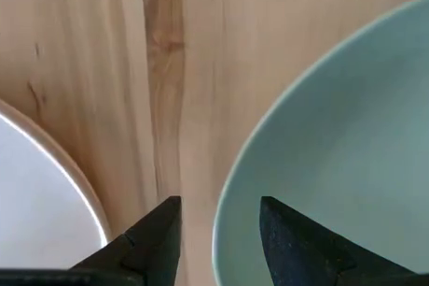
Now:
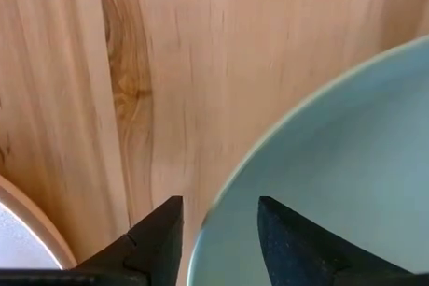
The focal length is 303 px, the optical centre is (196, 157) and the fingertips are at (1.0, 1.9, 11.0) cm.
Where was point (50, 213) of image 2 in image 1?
[83, 164]
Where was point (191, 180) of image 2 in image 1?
[217, 138]
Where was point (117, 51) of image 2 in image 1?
[153, 1]
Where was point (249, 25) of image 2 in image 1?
out of view
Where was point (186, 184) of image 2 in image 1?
[213, 141]
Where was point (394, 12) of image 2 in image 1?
out of view
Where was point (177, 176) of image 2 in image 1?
[204, 132]
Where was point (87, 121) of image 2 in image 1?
[120, 73]
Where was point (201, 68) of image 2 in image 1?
[233, 22]
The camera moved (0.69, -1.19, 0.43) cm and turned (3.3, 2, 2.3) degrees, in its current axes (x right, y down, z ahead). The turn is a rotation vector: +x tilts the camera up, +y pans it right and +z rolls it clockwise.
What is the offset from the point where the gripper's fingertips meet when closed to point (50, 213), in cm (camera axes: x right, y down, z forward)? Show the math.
Same point in image 1: (83, 164)
Lens distortion: small
Without the rotation = (83, 164) rotated by (-3.3, -2, -2.3) degrees = (71, 187)
Shift in y = 187 - 213 = -26 px
Pixels from centre = 187 - 157 = 30 px
Depth = (focal length * move down - pixels from centre * move ahead) / shift = (303 * (-1.19) - 30 * 0.43) / (-26) = (-360.57 - 12.9) / (-26) = -373.47 / (-26) = 14.4 cm
Right of the camera = (x - centre x) * depth / focal length = (50 - 196) * 14.4 / 303 = -6.9 cm
Down from the camera = (y - centre y) * depth / focal length = (213 - 157) * 14.4 / 303 = 2.7 cm
Offset = (right, down, depth) - fingertips = (-6.9, 2.7, 14.4) - (1.0, 1.9, 11.0) = (-7.9, 0.8, 3.4) cm
Between the fingers? no
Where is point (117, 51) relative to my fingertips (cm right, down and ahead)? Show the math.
Same point in image 1: (153, 1)
Lens distortion: small
Without the rotation = (153, 1) rotated by (-3.3, -2, -2.3) degrees = (138, 24)
Shift in y = 24 - 51 = -27 px
Pixels from centre = 24 - 157 = -133 px
Depth = (focal length * move down - pixels from centre * move ahead) / shift = (303 * (-1.19) - (-133) * 0.43) / (-27) = (-360.57 - (-57.19)) / (-27) = -303.38 / (-27) = 11.2 cm
Right of the camera = (x - centre x) * depth / focal length = (117 - 196) * 11.2 / 303 = -2.9 cm
Down from the camera = (y - centre y) * depth / focal length = (51 - 157) * 11.2 / 303 = -3.9 cm
Offset = (right, down, depth) - fingertips = (-2.9, -3.9, 11.2) - (1.0, 1.9, 11.0) = (-3.9, -5.8, 0.2) cm
Between the fingers? no
